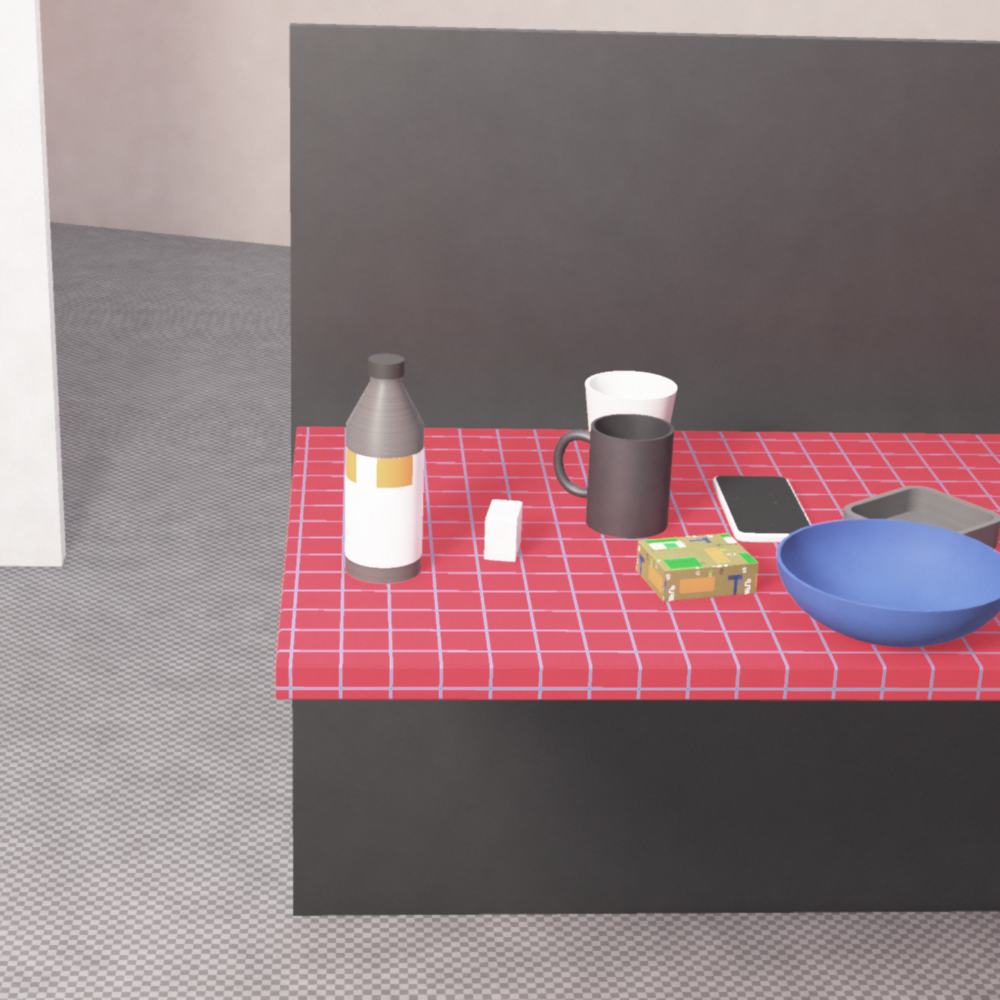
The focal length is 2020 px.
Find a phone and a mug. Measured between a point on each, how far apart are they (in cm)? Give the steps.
Phone: at (760, 507), depth ~ 187.0 cm
Mug: at (623, 474), depth ~ 178.8 cm
Offset across the image ~ 13.5 cm
Depth offset = 187.0 - 178.8 = 8.2 cm
Straight-line distance = sqrt(offset across the image**2 + depth offset**2) = sqrt(13.5**2 + 8.2**2) = 15.8 cm
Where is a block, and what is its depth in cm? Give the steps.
Pixel: (503, 530)
Opposite edges: (501, 560), (504, 501)
Size in the image = sqrt((504 - 501)**2 + (560 - 501)**2) = 59 px
True size ~ 5.3 cm
Depth = focal length * true size / size in the image = 2020 * 5.3 / 59 = 181.5 cm
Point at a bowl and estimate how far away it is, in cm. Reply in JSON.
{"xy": [891, 580], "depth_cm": 171.1}
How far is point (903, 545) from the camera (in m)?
1.721
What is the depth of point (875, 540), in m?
1.724
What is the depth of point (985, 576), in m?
1.669
